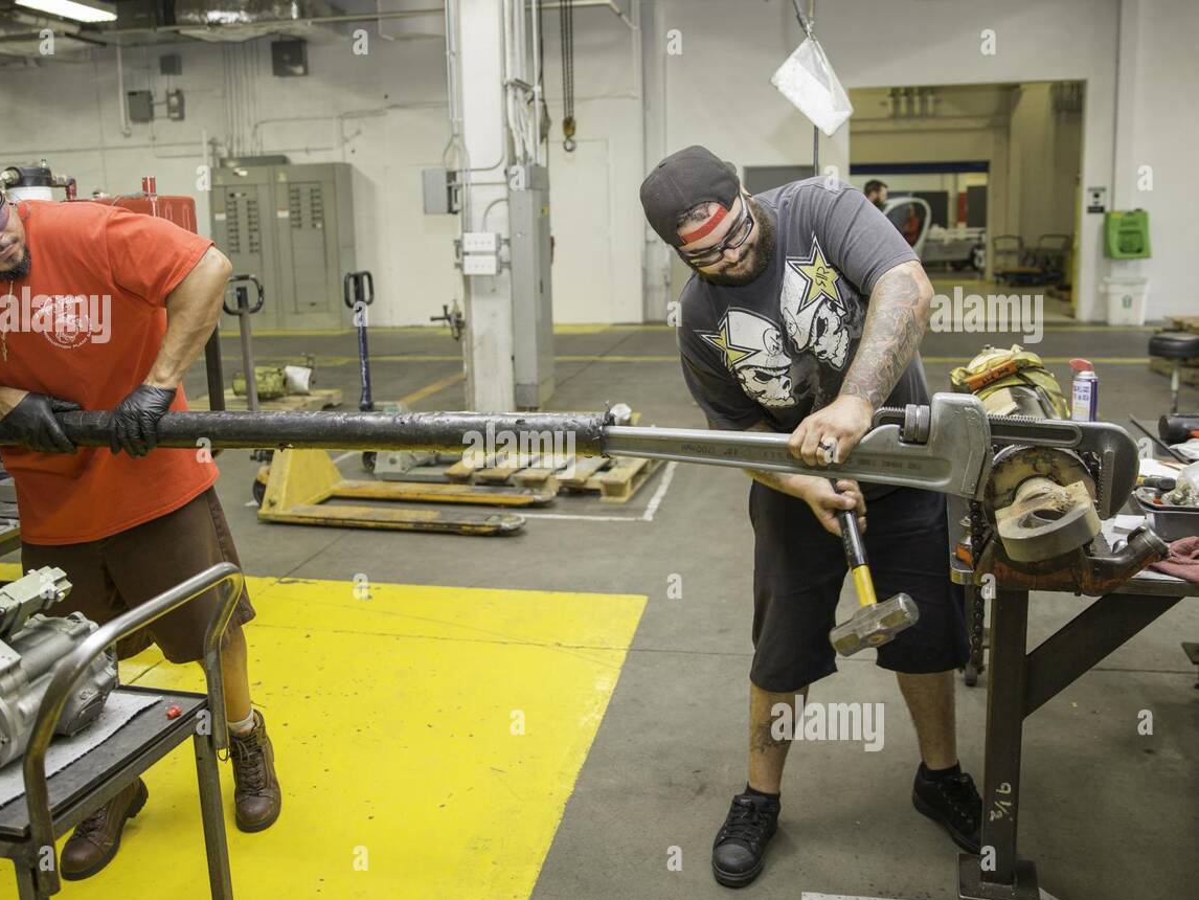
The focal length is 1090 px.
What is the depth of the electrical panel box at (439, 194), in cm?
760.5
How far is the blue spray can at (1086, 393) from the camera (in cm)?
313.1
